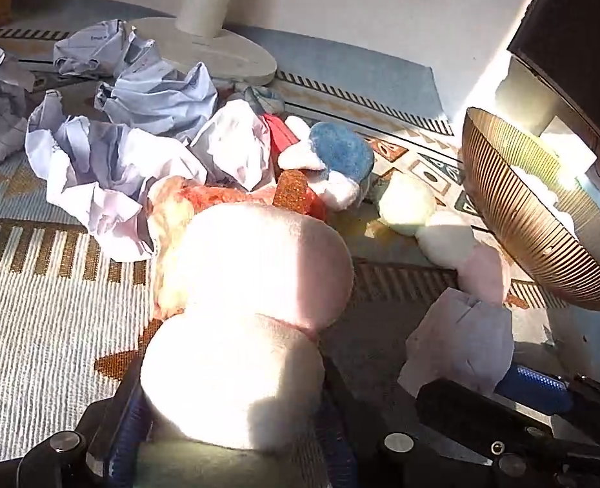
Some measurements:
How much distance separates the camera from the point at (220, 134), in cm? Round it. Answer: 17
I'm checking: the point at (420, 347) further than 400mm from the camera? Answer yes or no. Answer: no
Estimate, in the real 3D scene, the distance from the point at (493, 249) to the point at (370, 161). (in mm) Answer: 126
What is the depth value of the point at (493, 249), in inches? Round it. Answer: 10
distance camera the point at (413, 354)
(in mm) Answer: 173
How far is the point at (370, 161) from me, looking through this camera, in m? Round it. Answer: 0.19
